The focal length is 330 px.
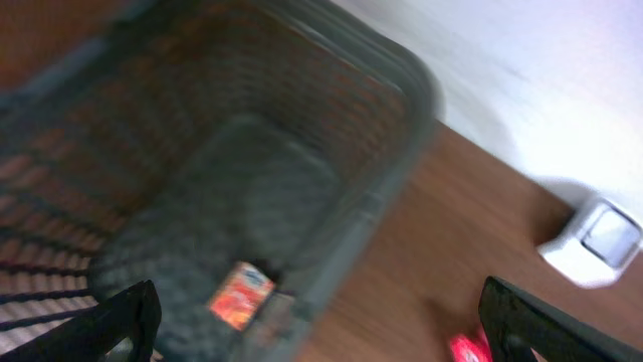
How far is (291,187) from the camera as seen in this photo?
527 mm

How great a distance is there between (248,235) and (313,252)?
0.444ft

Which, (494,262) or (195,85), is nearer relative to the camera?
(195,85)

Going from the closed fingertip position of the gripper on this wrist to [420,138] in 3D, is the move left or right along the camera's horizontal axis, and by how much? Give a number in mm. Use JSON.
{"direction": "right", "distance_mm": 96}

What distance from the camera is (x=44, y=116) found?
28.9cm

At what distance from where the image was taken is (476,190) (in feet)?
1.990

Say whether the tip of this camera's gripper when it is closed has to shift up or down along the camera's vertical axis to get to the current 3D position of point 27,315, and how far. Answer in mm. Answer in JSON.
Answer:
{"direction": "down", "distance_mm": 104}

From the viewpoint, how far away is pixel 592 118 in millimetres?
488

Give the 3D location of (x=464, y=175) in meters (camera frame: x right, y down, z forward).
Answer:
(0.269, -0.013, 0.615)

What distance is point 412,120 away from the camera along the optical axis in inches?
13.38

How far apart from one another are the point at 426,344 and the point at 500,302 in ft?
1.573

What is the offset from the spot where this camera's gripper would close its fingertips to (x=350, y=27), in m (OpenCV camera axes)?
(0.031, -0.203, 0.260)

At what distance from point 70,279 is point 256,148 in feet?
0.997

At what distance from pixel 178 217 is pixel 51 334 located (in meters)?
0.449

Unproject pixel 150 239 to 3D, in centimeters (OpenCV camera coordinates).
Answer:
(-24.7, 8.3, 46.5)

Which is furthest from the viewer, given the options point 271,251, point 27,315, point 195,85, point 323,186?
point 323,186

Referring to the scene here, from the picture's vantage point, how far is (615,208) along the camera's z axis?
529 mm

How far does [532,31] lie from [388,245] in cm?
37.3

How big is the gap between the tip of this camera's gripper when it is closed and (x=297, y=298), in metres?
0.184

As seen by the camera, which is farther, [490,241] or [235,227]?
[490,241]

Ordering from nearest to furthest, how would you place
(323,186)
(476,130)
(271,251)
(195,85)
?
(195,85)
(271,251)
(323,186)
(476,130)

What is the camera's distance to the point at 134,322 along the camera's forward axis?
0.081 metres

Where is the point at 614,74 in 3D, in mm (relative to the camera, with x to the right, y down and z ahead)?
(385, -141, 426)

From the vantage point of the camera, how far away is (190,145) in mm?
507

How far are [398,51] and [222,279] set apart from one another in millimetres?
374

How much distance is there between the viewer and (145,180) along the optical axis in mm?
453

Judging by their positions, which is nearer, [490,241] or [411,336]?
[411,336]
